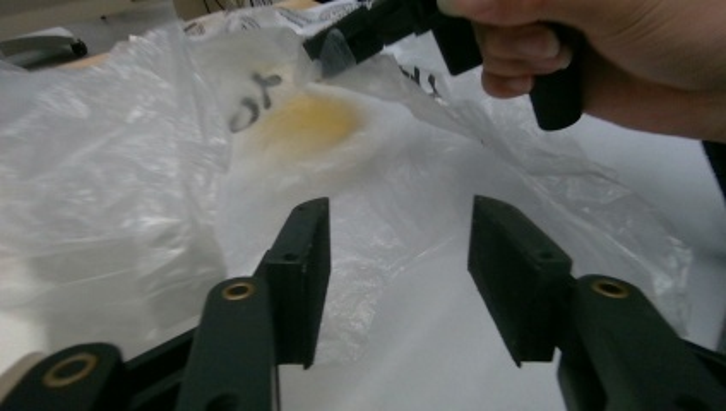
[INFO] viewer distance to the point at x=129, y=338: 0.19 meters
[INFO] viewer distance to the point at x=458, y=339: 0.19 meters
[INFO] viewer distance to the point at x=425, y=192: 0.27 meters
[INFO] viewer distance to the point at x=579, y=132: 0.32 meters
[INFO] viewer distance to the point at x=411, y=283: 0.21 meters
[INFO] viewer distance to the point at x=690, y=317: 0.20 meters
